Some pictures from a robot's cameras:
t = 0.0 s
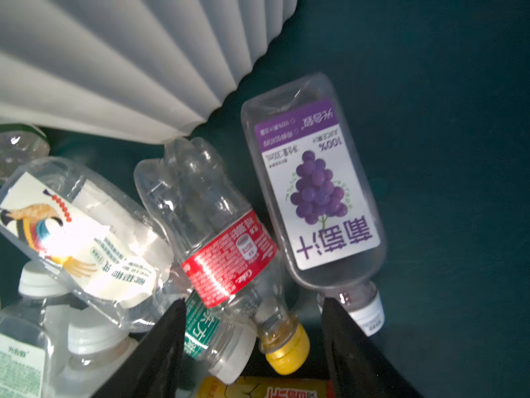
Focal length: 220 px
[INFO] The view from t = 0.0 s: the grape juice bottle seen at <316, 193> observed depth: 14.8 cm
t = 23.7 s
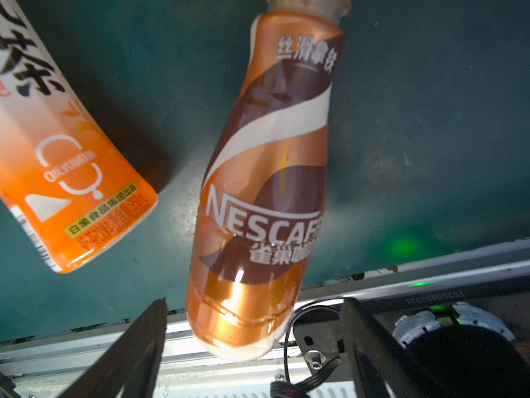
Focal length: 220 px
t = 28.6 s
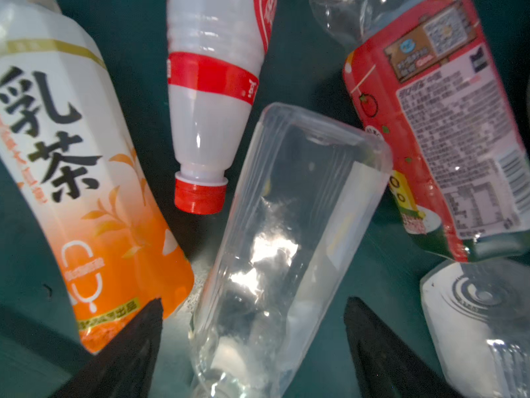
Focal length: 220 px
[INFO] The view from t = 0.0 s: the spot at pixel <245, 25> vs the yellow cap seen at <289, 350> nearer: The spot at pixel <245, 25>
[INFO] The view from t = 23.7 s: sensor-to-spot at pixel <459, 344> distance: 14.2 cm
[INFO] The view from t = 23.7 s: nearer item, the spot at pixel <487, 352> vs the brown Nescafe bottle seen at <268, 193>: The brown Nescafe bottle seen at <268, 193>
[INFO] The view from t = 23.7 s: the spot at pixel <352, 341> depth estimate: 9.4 cm
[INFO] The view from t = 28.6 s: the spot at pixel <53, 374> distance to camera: 16.0 cm
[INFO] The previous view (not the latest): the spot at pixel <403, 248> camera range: 14.9 cm
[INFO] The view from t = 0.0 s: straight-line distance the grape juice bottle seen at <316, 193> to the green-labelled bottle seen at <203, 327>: 11.7 cm
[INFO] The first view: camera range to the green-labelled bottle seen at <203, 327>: 15.9 cm
